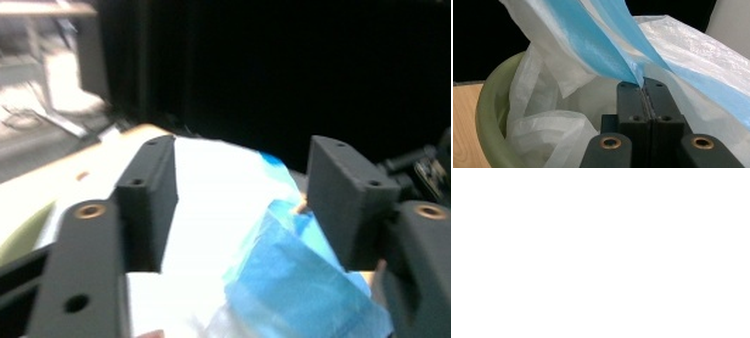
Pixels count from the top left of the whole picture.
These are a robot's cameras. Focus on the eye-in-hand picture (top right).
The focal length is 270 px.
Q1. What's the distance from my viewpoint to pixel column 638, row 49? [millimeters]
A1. Approximately 140 millimeters.

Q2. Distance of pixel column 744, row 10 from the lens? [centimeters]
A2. Approximately 167.9 centimeters.

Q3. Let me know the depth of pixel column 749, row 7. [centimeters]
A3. Approximately 165.2 centimeters.

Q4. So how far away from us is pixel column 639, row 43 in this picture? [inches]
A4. Approximately 5.5 inches.

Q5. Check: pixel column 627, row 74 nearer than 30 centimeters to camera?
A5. Yep.

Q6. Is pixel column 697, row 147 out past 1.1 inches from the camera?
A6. Yep.

